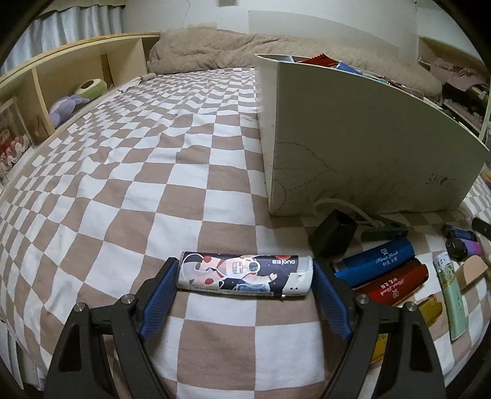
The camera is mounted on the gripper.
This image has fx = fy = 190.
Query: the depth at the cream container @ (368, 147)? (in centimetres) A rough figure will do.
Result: Around 10 cm.
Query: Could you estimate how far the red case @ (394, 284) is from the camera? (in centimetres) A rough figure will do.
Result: Around 9 cm.
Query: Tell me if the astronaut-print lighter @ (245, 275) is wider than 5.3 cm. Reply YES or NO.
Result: NO.
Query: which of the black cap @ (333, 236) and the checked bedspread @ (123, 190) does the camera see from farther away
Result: The checked bedspread.
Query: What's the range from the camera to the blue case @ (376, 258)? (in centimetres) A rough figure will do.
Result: Around 10 cm.
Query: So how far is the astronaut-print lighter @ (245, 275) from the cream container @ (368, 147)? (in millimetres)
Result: Around 110 mm.
